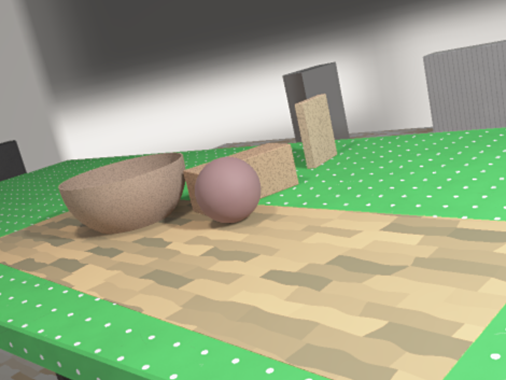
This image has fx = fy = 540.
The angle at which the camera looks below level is 14°.
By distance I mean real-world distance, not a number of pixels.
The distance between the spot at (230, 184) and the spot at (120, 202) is 5.2 in.
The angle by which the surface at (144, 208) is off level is 62°.
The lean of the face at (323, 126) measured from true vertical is 0°.
